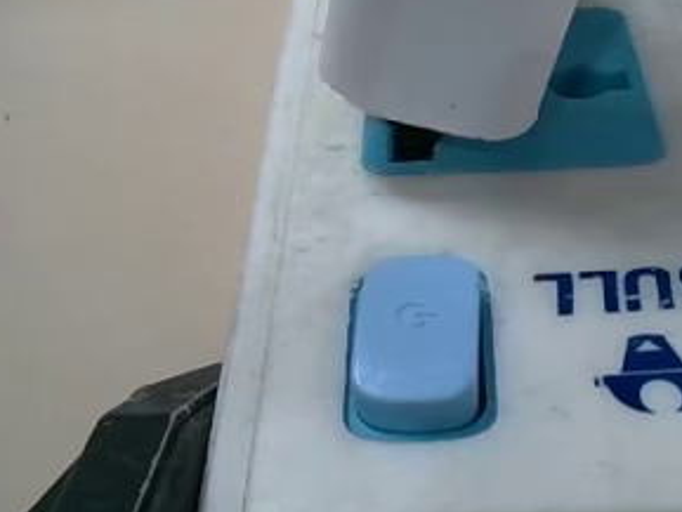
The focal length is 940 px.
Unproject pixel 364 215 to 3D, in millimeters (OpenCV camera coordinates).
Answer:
(3, -4, 92)

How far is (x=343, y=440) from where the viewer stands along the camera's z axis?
0.244ft

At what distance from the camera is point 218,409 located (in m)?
0.08

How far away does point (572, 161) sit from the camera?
0.10m

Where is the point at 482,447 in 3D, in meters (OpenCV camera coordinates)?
(0.011, 0.015, 0.073)

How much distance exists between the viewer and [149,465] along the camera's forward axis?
7.2 cm

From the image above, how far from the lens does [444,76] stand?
0.09 meters

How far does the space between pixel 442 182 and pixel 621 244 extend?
0.063 feet

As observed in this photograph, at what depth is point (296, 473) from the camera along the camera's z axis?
0.237 ft

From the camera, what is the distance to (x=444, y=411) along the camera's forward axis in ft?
0.24

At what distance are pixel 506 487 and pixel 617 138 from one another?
44 millimetres

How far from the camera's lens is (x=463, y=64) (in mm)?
91

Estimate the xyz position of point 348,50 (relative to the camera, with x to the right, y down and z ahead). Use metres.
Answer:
(0.001, -0.020, 0.094)

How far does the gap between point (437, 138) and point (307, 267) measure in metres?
0.02

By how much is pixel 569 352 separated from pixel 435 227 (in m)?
0.02

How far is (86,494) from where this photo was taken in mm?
69
